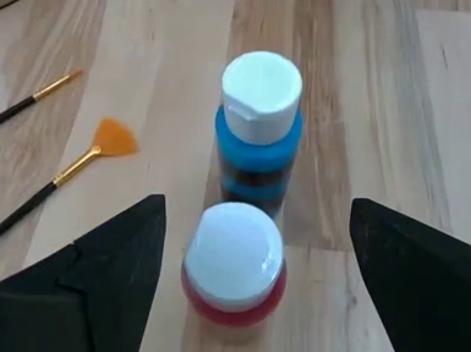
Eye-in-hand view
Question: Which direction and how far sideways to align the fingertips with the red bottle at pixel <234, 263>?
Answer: 0.8 centimetres to the left.

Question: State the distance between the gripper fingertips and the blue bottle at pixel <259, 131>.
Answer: ~3.4 centimetres.

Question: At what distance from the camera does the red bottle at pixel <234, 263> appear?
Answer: ~10.4 centimetres.

